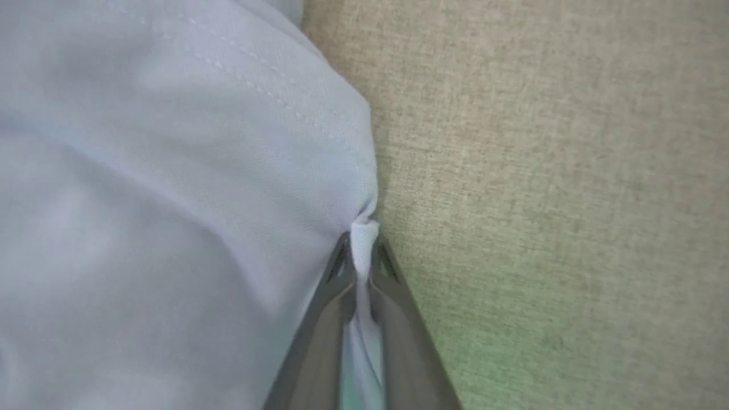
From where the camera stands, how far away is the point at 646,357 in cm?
8.7

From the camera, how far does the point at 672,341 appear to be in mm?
86

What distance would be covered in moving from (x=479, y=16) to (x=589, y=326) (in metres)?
0.112

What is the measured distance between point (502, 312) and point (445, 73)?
0.275 feet

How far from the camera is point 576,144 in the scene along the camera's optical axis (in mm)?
92

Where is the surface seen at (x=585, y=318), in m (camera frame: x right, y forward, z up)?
(0.073, 0.090, -0.037)

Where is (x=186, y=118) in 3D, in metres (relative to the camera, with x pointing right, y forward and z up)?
(-0.058, 0.092, 0.029)

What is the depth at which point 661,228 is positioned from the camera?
3.47 inches

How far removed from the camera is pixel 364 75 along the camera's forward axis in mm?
100

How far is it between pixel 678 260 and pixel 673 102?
54 mm

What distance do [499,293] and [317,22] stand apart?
11.6 cm

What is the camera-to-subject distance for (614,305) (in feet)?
0.291

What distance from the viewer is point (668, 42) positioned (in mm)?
92

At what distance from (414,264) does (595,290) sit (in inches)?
2.32

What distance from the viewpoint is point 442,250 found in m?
0.095

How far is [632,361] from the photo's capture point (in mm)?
88

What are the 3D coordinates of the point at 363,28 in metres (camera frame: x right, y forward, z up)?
(0.000, 0.101, 0.064)
